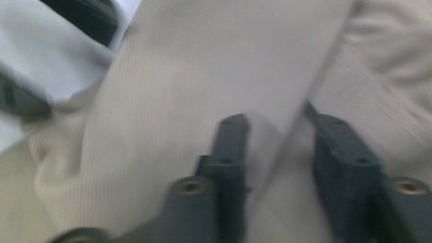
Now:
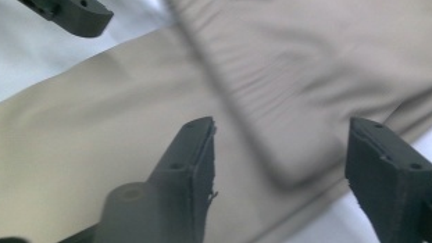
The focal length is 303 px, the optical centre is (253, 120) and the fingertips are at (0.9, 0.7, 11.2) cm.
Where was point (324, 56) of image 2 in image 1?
[404, 25]
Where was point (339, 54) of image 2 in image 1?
[423, 22]
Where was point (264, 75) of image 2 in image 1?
[333, 53]
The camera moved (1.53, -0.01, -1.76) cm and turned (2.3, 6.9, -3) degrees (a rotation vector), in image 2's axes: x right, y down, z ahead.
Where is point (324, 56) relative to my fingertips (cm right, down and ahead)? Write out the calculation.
Match in image 1: (404, 25)
Lens distortion: small
Corrected for the turn = (404, 25) rotated by (-2.3, -6.9, 3) degrees = (364, 49)
Disparity in x = 364 - 324 = 40 px
Pixels from centre = 364 - 253 = 111 px
Depth = (focal length * move right - pixels from centre * move ahead) / disparity = (303 * 1.53 - 111 * (-1.76)) / 40 = (463.59 - (-195.36)) / 40 = 658.95 / 40 = 16.5 cm
Right of the camera = (x - centre x) * depth / focal length = (324 - 253) * 16.5 / 303 = 3.9 cm
Down from the camera = (y - centre y) * depth / focal length = (56 - 120) * 16.5 / 303 = -3.5 cm
From the fingertips = (right, down, depth) - fingertips = (3.9, -3.5, 16.5) - (0.9, 0.7, 11.2) = (3.0, -4.2, 5.3) cm
Between the fingers? no
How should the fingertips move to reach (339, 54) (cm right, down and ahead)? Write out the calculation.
Match in image 1: (423, 22)
Lens distortion: small
Corrected for the turn = (423, 22) rotated by (-2.3, -6.9, 3) degrees = (380, 48)
Disparity in x = 380 - 339 = 41 px
Pixels from centre = 380 - 253 = 127 px
Depth = (focal length * move right - pixels from centre * move ahead) / disparity = (303 * 1.53 - 127 * (-1.76)) / 41 = (463.59 - (-223.52)) / 41 = 687.11 / 41 = 16.8 cm
Right of the camera = (x - centre x) * depth / focal length = (339 - 253) * 16.8 / 303 = 4.8 cm
Down from the camera = (y - centre y) * depth / focal length = (54 - 120) * 16.8 / 303 = -3.7 cm
From the fingertips = (right, down, depth) - fingertips = (4.8, -3.7, 16.8) - (0.9, 0.7, 11.2) = (3.9, -4.4, 5.6) cm
Between the fingers? no
